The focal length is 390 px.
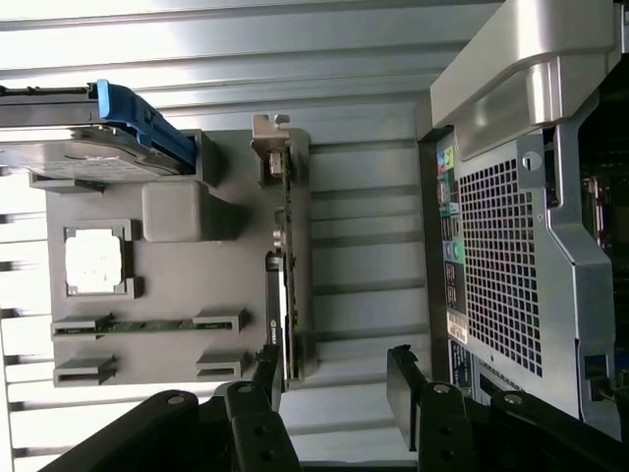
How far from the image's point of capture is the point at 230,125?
0.325 meters

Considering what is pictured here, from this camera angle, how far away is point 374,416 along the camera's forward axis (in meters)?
0.330

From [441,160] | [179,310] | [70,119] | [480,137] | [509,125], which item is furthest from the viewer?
[179,310]

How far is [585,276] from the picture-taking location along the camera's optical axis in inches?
6.33

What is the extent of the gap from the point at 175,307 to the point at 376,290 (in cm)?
16.9

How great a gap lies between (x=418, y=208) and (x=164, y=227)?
0.713 feet

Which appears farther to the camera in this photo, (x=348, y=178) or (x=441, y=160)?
(x=348, y=178)

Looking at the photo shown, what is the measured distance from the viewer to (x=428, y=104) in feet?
0.916

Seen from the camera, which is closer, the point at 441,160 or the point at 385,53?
the point at 441,160

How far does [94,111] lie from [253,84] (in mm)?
177

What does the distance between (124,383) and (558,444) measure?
32.8cm

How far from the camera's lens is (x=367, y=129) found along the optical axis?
326 mm

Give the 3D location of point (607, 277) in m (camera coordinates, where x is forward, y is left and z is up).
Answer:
(0.161, -0.124, -0.016)

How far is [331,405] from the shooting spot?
330mm

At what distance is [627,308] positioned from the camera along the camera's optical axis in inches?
12.23

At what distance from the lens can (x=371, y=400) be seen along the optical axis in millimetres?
330

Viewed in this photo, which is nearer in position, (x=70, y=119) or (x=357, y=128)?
(x=70, y=119)

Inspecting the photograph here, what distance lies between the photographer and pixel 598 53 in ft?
0.528

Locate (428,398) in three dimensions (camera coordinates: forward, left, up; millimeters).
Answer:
(99, -30, -41)

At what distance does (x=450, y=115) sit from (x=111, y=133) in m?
0.196

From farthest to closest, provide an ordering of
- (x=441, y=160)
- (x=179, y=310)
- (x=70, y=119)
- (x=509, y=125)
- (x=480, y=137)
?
(x=179, y=310), (x=441, y=160), (x=480, y=137), (x=509, y=125), (x=70, y=119)

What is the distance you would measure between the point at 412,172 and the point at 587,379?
0.204 meters

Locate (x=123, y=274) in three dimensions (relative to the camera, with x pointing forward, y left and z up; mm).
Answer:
(307, 151, -27)
